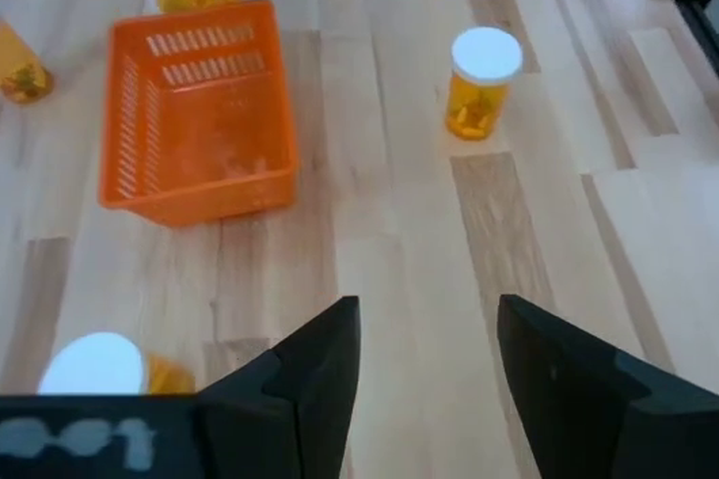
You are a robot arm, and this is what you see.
If the white cap seen at x=486, y=50 were pushed a little toward the left edge of the frame, would it get farther from the centre? -> No
Would a gripper entering from the left border of the photo reach the orange basket seen at x=198, y=155 sooner than one entering from the right border? -> Yes
